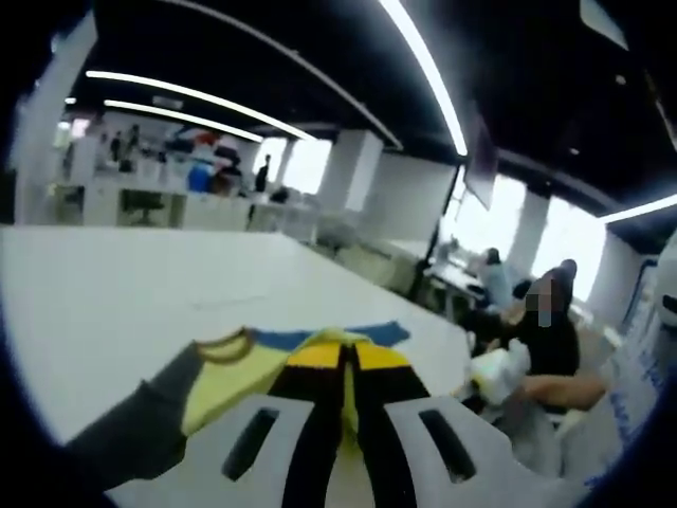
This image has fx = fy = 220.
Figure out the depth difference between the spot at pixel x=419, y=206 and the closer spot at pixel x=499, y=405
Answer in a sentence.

From the camera, the spot at pixel x=419, y=206 is more distant than the spot at pixel x=499, y=405 by 4.65 m.

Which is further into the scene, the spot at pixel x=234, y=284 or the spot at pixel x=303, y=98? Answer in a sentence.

Comparing how far the spot at pixel x=234, y=284 and the spot at pixel x=303, y=98 are from the camera, the farther is the spot at pixel x=303, y=98.

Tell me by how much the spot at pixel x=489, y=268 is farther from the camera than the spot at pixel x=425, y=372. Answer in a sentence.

The spot at pixel x=489, y=268 sits deeper in the scene than the spot at pixel x=425, y=372, by 2.05 m.

